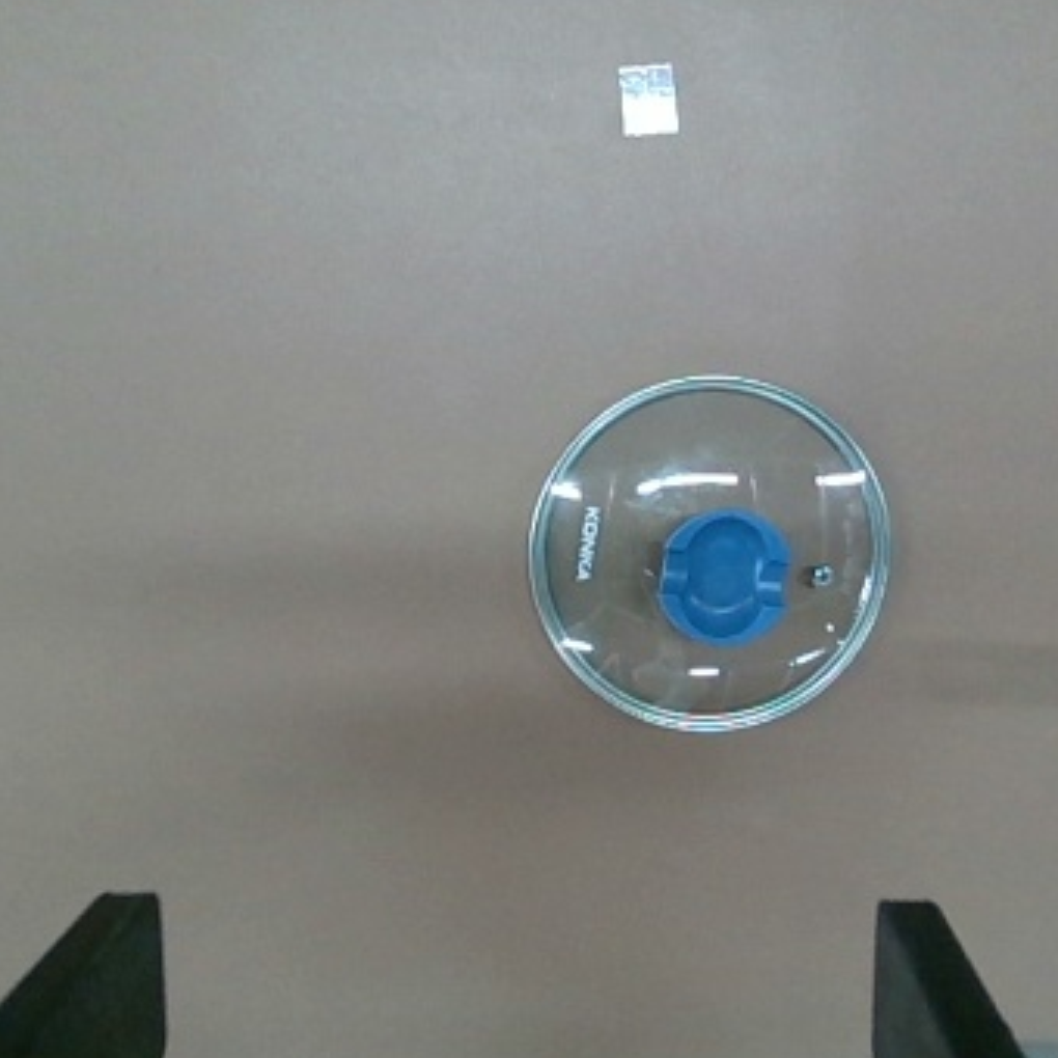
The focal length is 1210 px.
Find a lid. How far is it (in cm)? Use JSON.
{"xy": [707, 558], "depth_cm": 53.6}
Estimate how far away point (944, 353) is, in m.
0.57
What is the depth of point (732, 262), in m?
0.56
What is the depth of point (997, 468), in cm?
57.8
